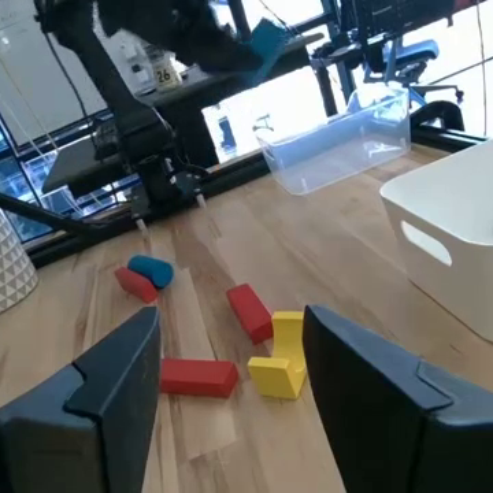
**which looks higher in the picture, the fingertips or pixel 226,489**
the fingertips

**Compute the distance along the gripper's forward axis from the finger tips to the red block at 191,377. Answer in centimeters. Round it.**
19 cm

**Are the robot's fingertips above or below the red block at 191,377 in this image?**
above

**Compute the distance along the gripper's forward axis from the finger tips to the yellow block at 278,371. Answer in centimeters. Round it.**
16 cm

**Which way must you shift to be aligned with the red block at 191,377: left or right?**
left

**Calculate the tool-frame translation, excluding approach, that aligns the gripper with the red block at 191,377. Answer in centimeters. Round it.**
left by 1 cm, down by 16 cm

